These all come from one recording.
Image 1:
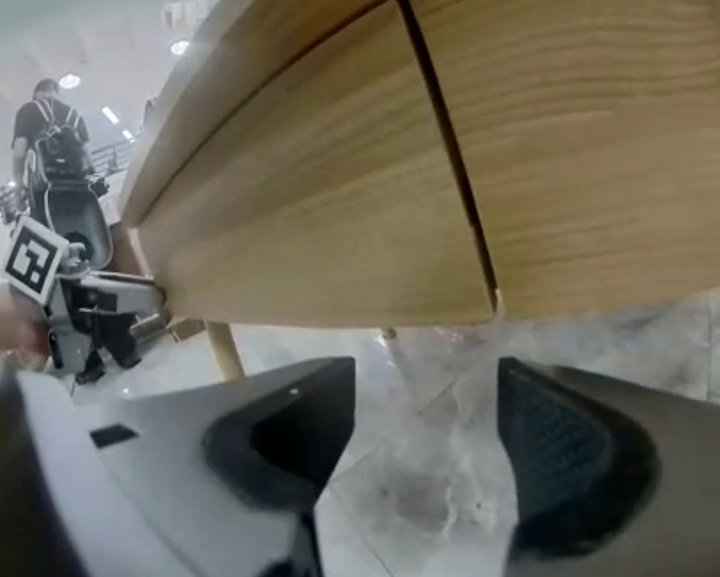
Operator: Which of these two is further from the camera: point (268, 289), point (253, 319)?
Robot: point (253, 319)
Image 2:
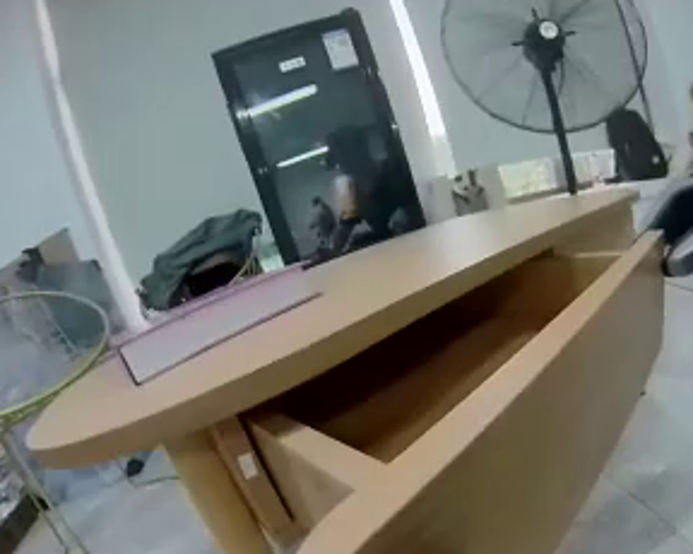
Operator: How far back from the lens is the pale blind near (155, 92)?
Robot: 173.5 cm
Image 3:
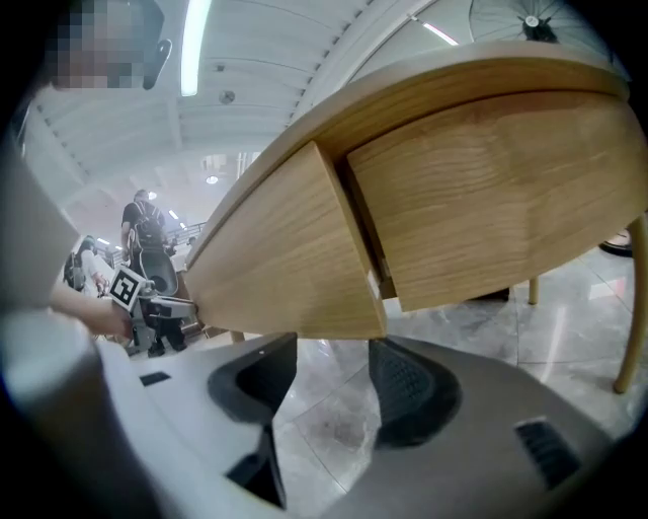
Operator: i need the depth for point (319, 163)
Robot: 7.8 cm
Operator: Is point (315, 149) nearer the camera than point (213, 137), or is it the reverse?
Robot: point (315, 149)
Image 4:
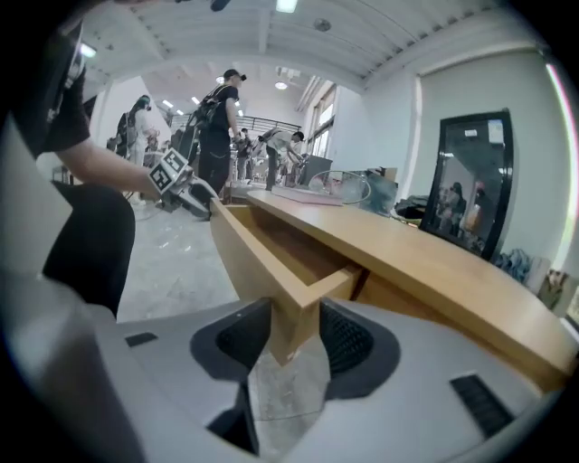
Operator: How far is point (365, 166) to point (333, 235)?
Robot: 240.5 cm
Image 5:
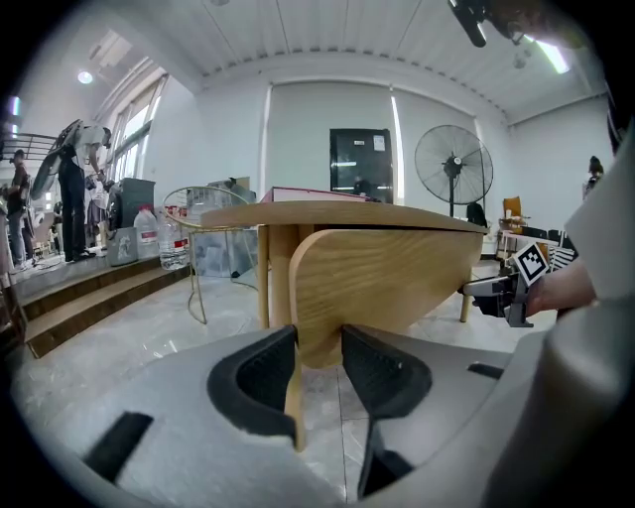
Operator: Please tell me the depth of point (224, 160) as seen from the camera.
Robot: 151.6 cm
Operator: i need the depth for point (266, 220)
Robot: 9.7 cm
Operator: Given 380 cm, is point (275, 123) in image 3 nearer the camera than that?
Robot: yes
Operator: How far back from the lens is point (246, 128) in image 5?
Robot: 143.9 cm
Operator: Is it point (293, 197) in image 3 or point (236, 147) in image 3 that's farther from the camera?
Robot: point (236, 147) in image 3
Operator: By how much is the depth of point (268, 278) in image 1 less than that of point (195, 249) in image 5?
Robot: 99.9 cm
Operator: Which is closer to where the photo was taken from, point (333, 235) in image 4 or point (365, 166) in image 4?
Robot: point (333, 235) in image 4
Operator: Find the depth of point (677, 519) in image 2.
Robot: 33.6 cm
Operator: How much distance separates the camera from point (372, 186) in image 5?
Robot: 83.2 cm
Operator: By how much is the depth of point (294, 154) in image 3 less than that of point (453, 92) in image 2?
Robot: 191.8 cm
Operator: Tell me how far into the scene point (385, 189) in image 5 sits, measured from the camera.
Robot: 82.4 cm
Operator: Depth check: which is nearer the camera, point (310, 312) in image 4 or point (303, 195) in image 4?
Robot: point (310, 312) in image 4
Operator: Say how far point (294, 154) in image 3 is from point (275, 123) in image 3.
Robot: 333.4 cm
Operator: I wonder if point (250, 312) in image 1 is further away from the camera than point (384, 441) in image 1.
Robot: no
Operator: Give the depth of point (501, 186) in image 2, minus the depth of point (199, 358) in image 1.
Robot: 71.3 cm
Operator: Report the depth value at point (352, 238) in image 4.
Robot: 15.8 cm
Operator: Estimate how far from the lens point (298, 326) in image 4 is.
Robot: 9.5 cm
